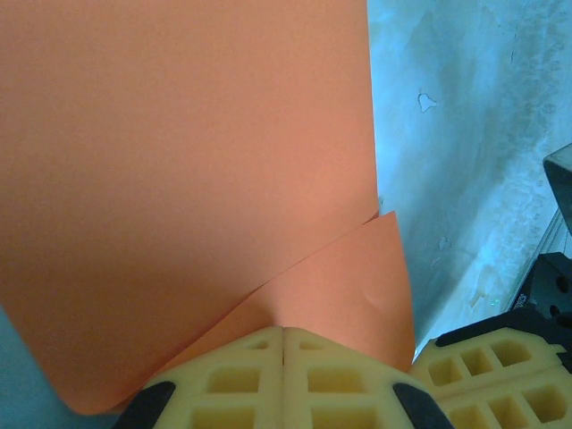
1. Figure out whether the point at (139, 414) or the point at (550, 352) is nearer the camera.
The point at (139, 414)
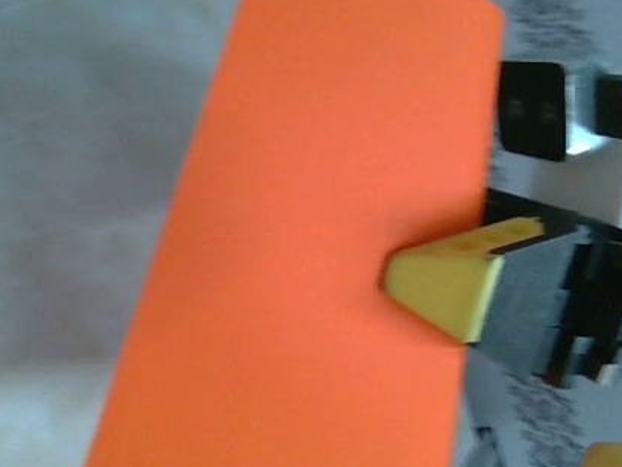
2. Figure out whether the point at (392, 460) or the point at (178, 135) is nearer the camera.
The point at (392, 460)
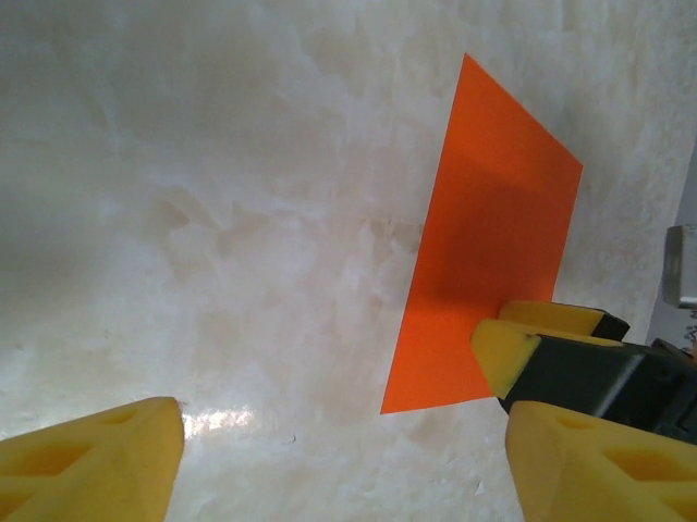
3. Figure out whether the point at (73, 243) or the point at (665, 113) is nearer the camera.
The point at (73, 243)
